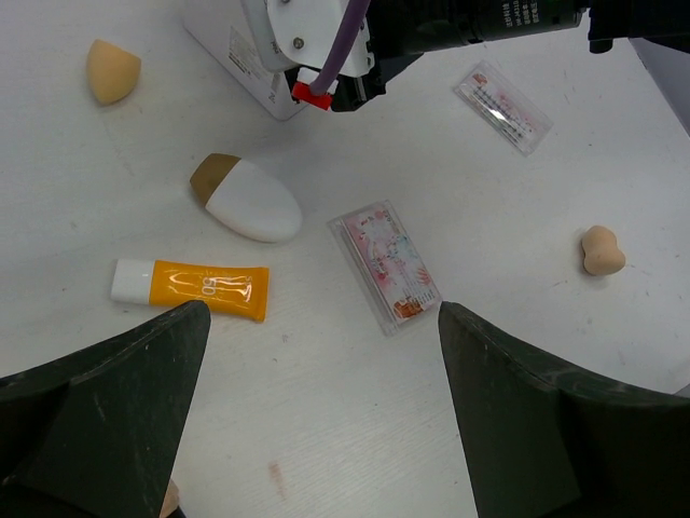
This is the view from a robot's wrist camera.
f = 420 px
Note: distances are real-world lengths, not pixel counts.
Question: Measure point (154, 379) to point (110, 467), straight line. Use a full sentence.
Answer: The direct distance between point (154, 379) and point (110, 467) works out to 24 mm.

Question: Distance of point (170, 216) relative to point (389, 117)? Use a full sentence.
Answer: The actual distance between point (389, 117) and point (170, 216) is close to 251 mm.

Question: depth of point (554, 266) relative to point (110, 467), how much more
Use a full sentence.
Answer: The distance from the camera to point (554, 266) minus the distance to point (110, 467) comes out to 372 mm.

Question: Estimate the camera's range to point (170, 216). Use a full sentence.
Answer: Looking through the camera, point (170, 216) is about 359 mm away.

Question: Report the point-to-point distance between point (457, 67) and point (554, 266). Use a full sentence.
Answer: Going straight from point (457, 67) to point (554, 266) covers 262 mm.

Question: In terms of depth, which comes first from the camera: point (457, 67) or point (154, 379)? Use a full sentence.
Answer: Weighing point (457, 67) against point (154, 379) for camera distance, the nearer is point (154, 379).

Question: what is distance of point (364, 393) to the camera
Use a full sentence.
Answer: The estimated depth of point (364, 393) from the camera is 362 mm.

